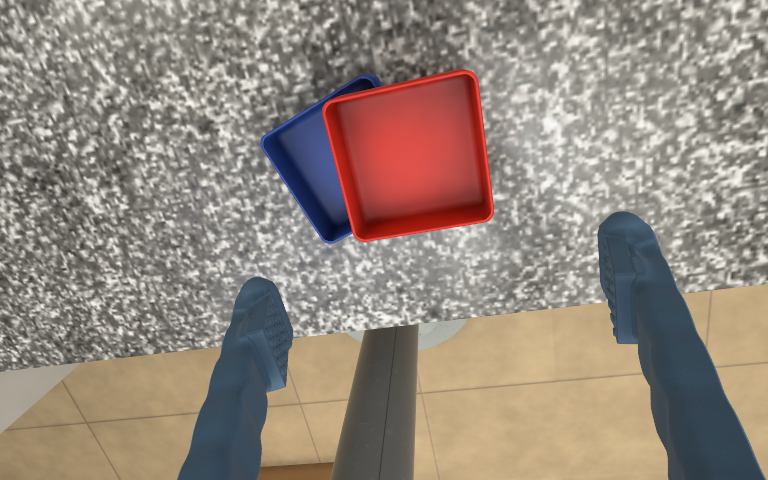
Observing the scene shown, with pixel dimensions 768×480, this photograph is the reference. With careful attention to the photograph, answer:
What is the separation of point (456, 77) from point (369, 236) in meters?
0.150

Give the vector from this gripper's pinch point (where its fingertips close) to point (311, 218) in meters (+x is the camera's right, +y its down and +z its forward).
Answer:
(-0.090, -0.037, 0.244)

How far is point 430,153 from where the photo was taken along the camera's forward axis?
0.379 m

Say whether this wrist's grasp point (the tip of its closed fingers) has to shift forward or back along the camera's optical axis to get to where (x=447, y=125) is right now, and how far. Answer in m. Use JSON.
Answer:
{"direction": "forward", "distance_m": 0.194}

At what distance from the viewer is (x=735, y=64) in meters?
0.373

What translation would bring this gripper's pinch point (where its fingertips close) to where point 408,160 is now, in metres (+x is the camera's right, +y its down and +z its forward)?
(0.002, -0.087, 0.208)

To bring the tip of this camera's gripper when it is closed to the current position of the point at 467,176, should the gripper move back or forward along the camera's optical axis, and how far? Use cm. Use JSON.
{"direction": "forward", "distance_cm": 20.9}

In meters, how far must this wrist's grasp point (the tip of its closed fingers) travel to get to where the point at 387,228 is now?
0.211

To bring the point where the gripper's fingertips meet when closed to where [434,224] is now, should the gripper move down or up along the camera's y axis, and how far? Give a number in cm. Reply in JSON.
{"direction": "up", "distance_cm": 3.0}

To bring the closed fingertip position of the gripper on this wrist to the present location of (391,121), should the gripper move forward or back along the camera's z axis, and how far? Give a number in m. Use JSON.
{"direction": "forward", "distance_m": 0.197}

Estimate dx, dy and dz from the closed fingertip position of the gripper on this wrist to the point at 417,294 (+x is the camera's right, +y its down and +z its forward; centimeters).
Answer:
(1.8, 4.5, 31.5)

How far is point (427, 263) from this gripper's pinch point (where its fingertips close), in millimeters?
300

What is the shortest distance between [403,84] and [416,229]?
0.117 meters

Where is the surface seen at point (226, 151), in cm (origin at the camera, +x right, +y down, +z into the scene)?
(-16.3, -9.2, 44.6)

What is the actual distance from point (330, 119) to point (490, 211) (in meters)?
0.149

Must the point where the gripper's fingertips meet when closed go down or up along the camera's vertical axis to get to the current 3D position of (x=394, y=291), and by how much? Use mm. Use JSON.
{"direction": "down", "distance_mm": 42}

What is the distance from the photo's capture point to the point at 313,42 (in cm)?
39.8

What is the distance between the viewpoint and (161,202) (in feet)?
1.558

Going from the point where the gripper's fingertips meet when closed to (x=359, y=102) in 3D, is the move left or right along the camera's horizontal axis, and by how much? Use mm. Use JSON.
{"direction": "left", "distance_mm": 41}

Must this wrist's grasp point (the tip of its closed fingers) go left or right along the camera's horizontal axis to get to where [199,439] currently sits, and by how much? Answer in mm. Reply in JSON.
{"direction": "left", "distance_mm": 65}
